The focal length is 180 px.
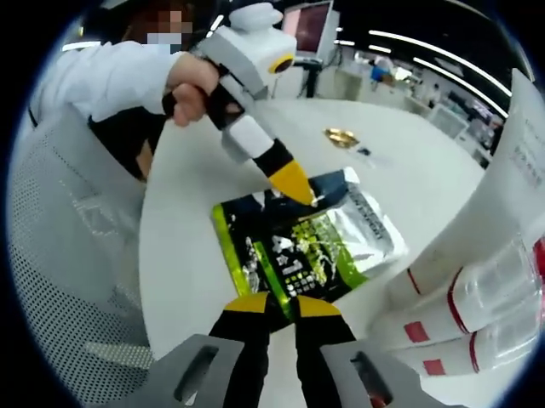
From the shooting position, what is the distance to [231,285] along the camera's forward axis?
0.12 m

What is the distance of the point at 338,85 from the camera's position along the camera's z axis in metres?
2.68

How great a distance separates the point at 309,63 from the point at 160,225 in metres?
0.59

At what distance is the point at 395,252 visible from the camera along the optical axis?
0.483 ft

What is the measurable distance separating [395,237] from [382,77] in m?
2.95

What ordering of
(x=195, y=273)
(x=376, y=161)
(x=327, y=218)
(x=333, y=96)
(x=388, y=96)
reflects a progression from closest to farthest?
(x=195, y=273) < (x=327, y=218) < (x=376, y=161) < (x=388, y=96) < (x=333, y=96)

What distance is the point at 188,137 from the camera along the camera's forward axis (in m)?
0.27

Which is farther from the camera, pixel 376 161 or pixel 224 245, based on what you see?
pixel 376 161

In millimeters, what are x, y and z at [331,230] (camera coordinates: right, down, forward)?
(43, 17, 156)

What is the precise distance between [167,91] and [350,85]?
348.7 centimetres

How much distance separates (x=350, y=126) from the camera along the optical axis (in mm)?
345

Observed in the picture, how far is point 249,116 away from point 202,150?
0.17 metres

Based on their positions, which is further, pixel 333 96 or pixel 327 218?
pixel 333 96

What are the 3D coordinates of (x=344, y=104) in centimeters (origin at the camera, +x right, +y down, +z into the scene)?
(19.5, -34.6, 48.0)

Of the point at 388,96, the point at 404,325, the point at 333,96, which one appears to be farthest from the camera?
the point at 333,96

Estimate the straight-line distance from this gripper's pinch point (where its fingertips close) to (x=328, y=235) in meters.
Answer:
0.05

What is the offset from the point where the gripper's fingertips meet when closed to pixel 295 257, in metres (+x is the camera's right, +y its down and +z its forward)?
(-0.002, -0.019, 0.012)

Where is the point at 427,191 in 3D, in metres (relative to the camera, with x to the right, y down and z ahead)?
(0.235, -0.033, 0.223)

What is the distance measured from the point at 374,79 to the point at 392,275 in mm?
2992

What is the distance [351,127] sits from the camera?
0.34m

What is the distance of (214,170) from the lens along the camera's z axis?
21.1 centimetres

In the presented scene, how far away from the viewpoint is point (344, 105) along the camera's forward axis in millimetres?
466

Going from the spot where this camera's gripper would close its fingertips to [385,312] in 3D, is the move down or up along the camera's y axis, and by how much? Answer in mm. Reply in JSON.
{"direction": "down", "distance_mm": 26}

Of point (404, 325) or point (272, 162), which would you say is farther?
point (272, 162)

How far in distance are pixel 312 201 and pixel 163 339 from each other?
0.577 ft

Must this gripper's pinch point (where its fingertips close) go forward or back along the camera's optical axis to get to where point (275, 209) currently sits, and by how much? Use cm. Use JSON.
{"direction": "forward", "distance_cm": 3.9}

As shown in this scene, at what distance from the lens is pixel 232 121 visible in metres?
0.11
